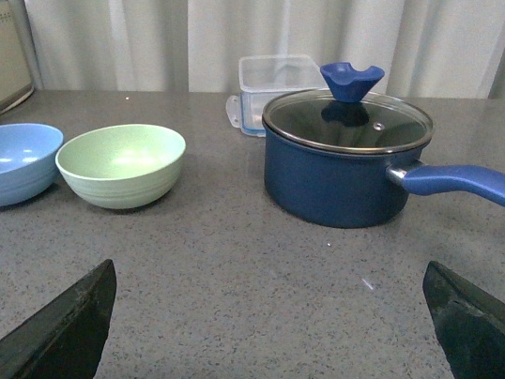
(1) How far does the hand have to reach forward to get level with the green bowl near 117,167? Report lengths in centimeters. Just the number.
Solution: 32.1
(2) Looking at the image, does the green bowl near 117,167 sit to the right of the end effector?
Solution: No
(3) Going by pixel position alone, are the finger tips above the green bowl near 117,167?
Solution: No
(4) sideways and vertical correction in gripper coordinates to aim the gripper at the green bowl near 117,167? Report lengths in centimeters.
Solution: left: 14.6; down: 13.4
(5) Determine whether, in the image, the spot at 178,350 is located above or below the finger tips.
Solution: Below
